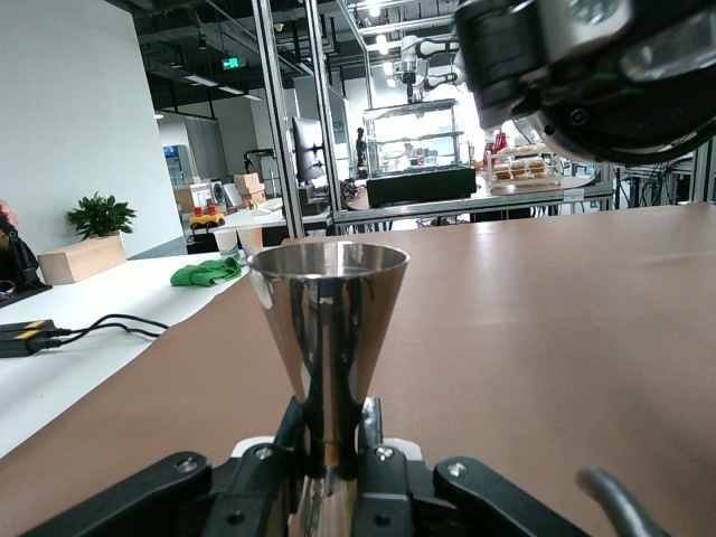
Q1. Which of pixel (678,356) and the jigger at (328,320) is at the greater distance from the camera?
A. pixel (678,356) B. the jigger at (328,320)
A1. A

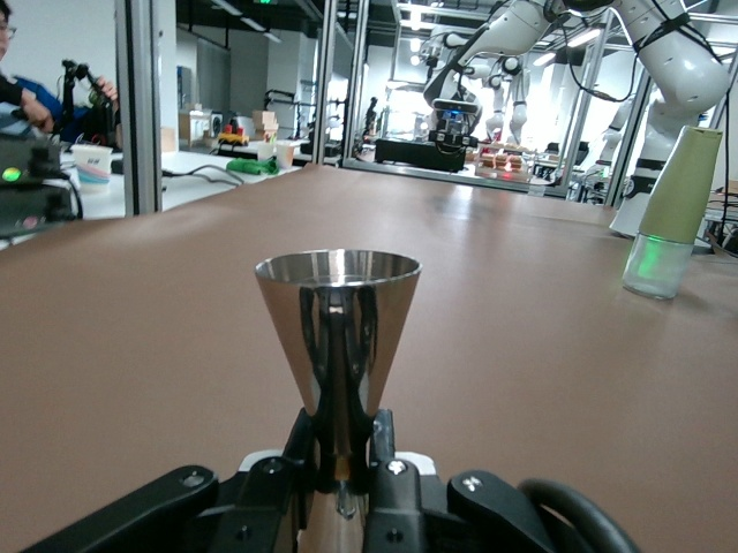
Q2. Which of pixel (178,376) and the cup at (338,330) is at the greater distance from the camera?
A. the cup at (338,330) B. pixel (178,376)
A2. B

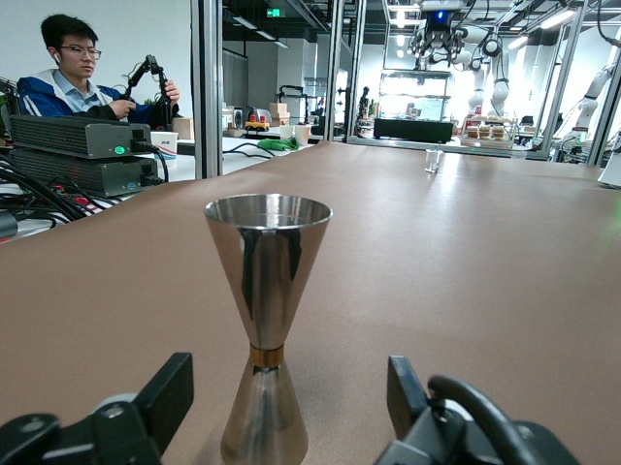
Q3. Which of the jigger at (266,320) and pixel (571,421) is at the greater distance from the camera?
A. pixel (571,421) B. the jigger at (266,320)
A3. A

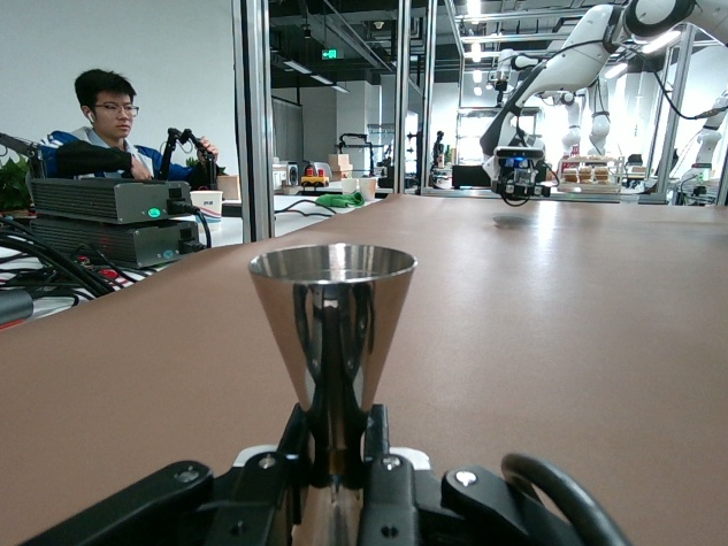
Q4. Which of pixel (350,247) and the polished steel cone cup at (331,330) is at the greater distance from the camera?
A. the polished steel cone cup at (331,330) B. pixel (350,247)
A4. B

